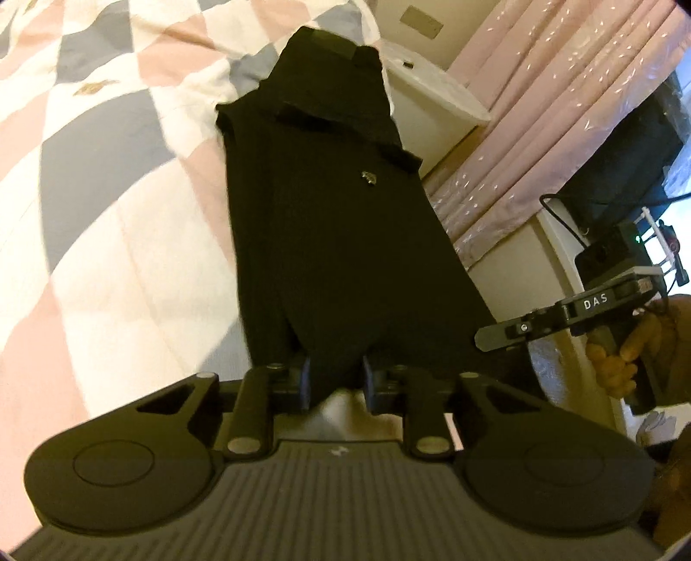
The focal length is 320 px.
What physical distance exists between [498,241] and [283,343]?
0.923m

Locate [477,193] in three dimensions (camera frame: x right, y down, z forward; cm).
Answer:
(41.5, -25.5, 88.7)

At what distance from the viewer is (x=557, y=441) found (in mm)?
52

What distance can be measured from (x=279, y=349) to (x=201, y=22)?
18.82 inches

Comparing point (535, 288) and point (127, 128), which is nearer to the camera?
point (127, 128)

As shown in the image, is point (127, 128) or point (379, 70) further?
point (379, 70)

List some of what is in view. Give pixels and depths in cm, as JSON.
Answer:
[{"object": "pink patterned curtain", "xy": [561, 112], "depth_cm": 61.4}, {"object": "small metal badge", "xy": [367, 175], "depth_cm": 28.0}]

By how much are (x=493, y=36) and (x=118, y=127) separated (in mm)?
1167

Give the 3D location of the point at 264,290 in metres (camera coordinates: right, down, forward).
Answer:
(-0.044, 0.007, 0.179)

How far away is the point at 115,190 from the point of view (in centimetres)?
17.4

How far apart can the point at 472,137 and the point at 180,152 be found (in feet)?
3.165

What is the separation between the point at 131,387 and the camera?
0.124m

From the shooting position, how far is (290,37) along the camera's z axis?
0.422 m

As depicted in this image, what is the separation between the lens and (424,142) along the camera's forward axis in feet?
3.075

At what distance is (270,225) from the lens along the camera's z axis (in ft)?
0.673

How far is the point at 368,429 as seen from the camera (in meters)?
0.161

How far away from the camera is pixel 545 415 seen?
60 mm

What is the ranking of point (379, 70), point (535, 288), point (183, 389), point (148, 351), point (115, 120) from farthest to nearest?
point (535, 288) > point (379, 70) > point (115, 120) > point (148, 351) > point (183, 389)
